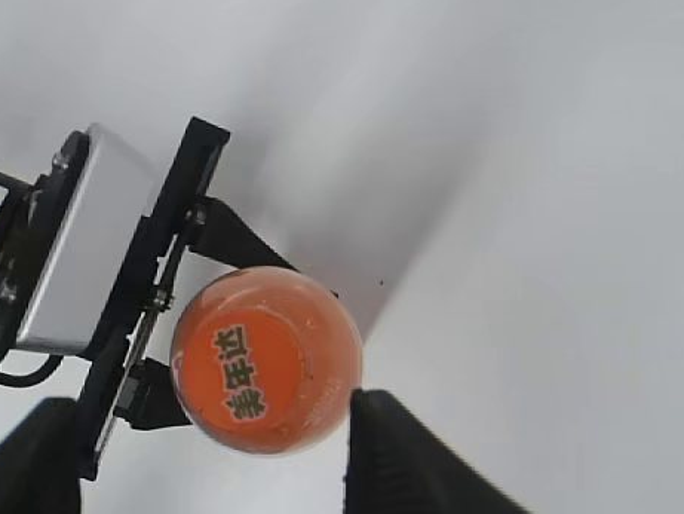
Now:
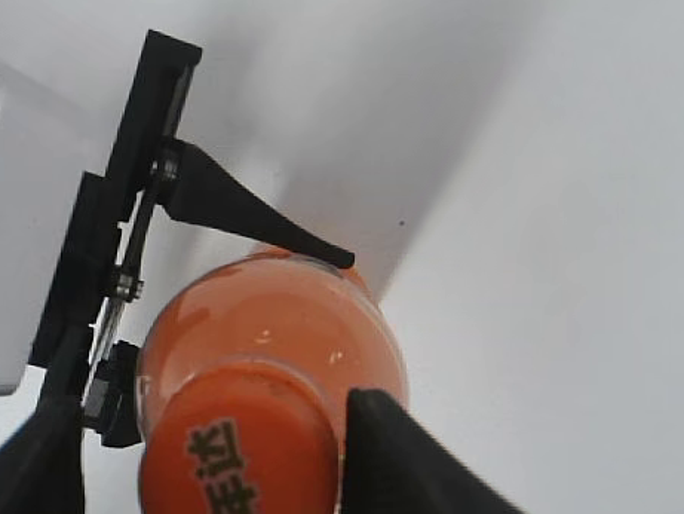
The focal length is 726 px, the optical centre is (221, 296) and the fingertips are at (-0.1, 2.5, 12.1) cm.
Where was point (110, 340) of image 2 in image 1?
[142, 349]
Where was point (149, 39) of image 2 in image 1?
[191, 123]
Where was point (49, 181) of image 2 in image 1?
[121, 210]
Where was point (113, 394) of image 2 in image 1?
[142, 388]
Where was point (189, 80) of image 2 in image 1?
[218, 155]
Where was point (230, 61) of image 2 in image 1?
[249, 152]
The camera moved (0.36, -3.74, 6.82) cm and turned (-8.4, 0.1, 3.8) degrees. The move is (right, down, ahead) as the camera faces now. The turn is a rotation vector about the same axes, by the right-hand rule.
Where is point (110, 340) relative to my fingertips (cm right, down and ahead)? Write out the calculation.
In image 1: (142, 349)
Lens distortion: small
Without the rotation = (142, 349) rotated by (8.4, -0.1, -3.8) degrees = (141, 248)
Shift in y = 248 − 340 = -92 px
Pixels from centre = 248 − 296 = -48 px
Depth = (focal length × move down − pixels from centre × move ahead) / shift = (726 × (-3.74) − (-48) × 6.82) / (-92) = (-2715.24 − (-327.36)) / (-92) = -2387.88 / (-92) = 26.0 cm
Right of the camera = (x − centre x) × depth / focal length = (110 − 221) × 26.0 / 726 = -4.0 cm
Down from the camera = (y − centre y) × depth / focal length = (340 − 296) × 26.0 / 726 = 1.6 cm
Offset = (right, down, depth) − fingertips = (-4.0, 1.6, 26.0) − (-0.1, 2.5, 12.1) = (-3.9, -0.9, 13.9) cm
Between the fingers? no
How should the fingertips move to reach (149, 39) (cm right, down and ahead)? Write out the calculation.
In image 1: (191, 123)
Lens distortion: small
Without the rotation = (191, 123) rotated by (8.4, -0.1, -3.8) degrees = (173, 8)
Shift in y = 8 − 39 = -31 px
Pixels from centre = 8 − 296 = -288 px
Depth = (focal length × move down − pixels from centre × move ahead) / shift = (726 × (-3.74) − (-288) × 6.82) / (-31) = (-2715.24 − (-1964.16)) / (-31) = -751.08 / (-31) = 24.2 cm
Right of the camera = (x − centre x) × depth / focal length = (149 − 221) × 24.2 / 726 = -2.4 cm
Down from the camera = (y − centre y) × depth / focal length = (39 − 296) × 24.2 / 726 = -8.6 cm
Offset = (right, down, depth) − fingertips = (-2.4, -8.6, 24.2) − (-0.1, 2.5, 12.1) = (-2.3, -11.1, 12.1) cm
Between the fingers? no
